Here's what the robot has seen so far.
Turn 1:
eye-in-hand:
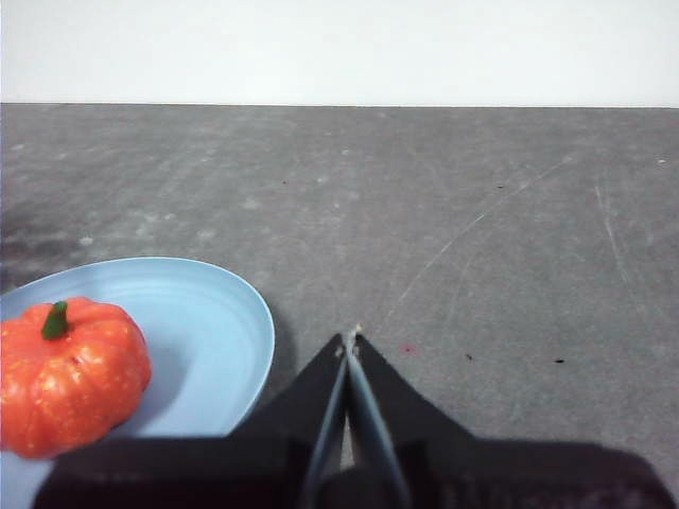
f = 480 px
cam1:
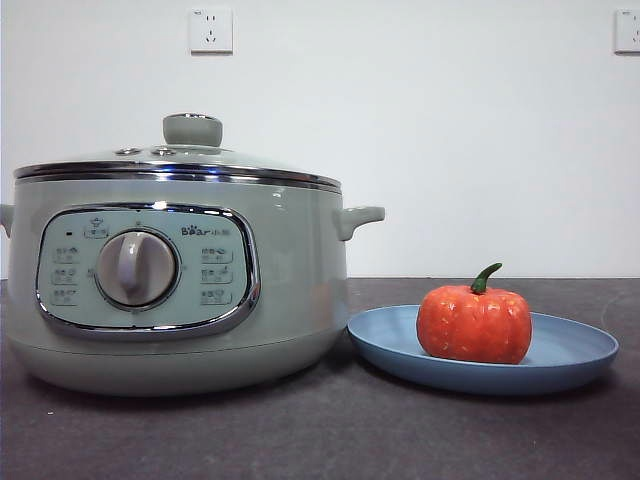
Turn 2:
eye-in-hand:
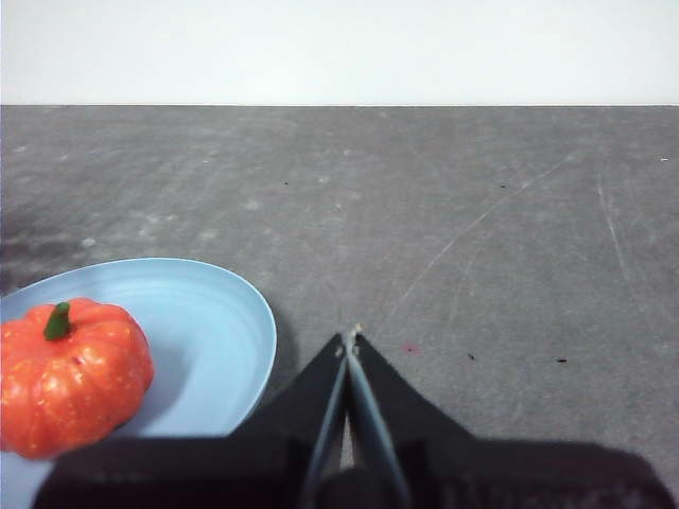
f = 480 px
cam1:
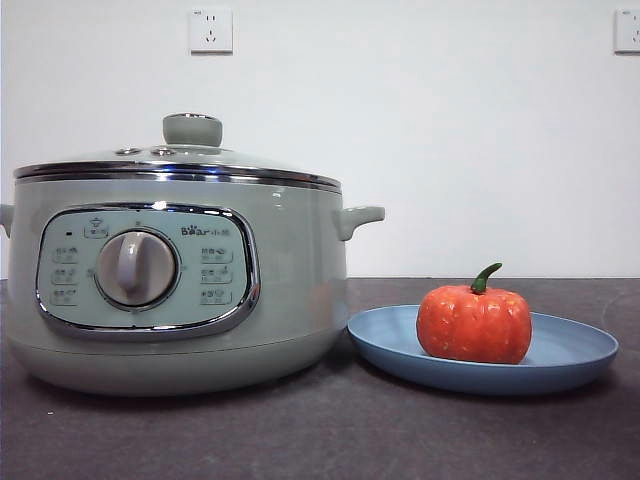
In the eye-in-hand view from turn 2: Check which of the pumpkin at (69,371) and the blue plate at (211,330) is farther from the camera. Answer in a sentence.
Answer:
Of the pumpkin at (69,371) and the blue plate at (211,330), the more remote from the camera is the blue plate.
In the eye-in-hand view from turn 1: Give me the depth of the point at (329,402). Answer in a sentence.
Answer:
Relative to the camera, the point at (329,402) sits at a depth of 0.092 m.
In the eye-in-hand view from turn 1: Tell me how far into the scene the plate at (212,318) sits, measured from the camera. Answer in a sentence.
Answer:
The plate at (212,318) sits 0.317 m from the camera.
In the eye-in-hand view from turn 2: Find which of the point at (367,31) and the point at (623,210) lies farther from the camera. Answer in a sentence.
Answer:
From the camera's viewpoint, the farther of the point at (367,31) and the point at (623,210) is the point at (367,31).
